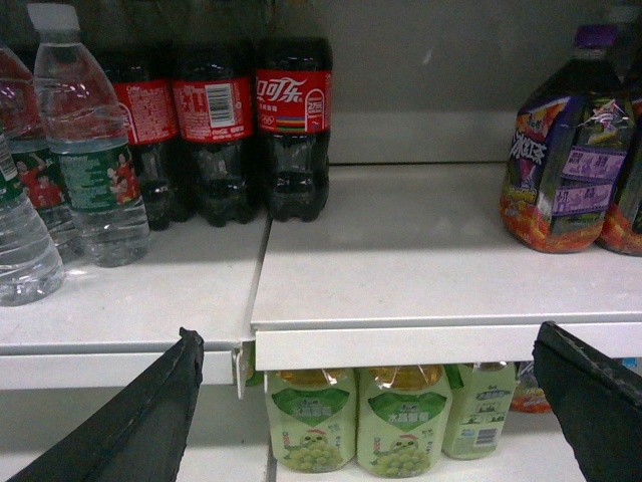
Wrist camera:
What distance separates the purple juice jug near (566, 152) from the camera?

33.7 cm

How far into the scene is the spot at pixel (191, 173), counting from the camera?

42.7 cm

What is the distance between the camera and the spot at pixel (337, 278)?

34.4 cm

